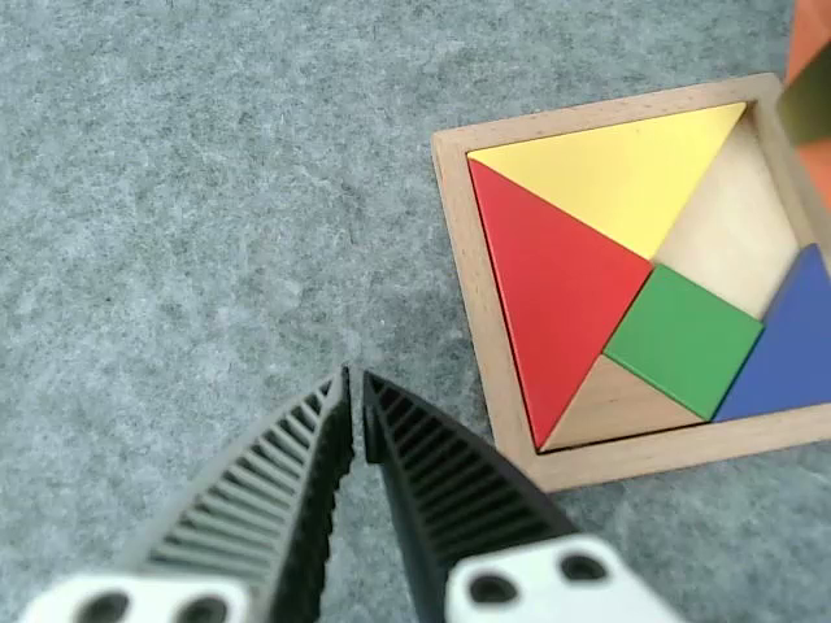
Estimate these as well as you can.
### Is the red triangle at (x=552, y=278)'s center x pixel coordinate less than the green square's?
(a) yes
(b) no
(a) yes

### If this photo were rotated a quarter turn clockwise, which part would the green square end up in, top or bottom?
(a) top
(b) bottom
(b) bottom

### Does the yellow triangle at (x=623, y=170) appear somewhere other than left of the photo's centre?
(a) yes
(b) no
(a) yes

